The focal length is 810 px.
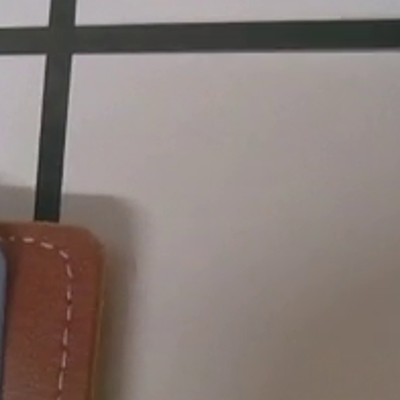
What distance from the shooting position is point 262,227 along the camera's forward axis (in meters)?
0.103

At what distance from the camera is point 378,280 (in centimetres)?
9.9

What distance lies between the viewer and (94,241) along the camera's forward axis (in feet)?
0.340

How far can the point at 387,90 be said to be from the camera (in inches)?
3.97

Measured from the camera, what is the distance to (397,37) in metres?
0.101

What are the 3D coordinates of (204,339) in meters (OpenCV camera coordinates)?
(0.001, 0.018, 0.103)

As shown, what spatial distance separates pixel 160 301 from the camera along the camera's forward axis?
0.346ft

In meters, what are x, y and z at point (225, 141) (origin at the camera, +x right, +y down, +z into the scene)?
(0.003, -0.007, 0.105)

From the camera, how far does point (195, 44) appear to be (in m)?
0.108

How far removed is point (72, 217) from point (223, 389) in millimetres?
31

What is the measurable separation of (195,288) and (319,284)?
0.052 feet

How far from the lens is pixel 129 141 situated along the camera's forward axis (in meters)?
0.109

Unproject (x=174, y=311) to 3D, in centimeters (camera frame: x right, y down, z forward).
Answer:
(-0.3, 1.5, 10.5)

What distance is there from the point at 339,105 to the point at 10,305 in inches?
1.90

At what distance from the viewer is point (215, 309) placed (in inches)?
4.07
